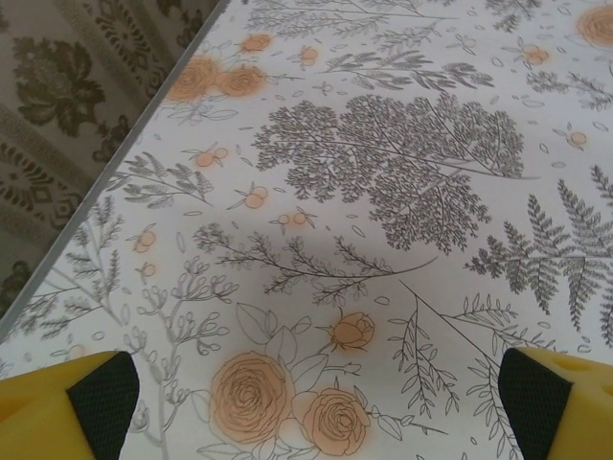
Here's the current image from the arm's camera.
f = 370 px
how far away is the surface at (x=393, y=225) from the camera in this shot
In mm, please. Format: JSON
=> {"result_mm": 198}
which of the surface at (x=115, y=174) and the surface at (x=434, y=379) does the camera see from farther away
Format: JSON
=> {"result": "surface at (x=115, y=174)"}
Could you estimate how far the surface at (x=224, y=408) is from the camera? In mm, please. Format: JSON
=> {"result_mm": 171}
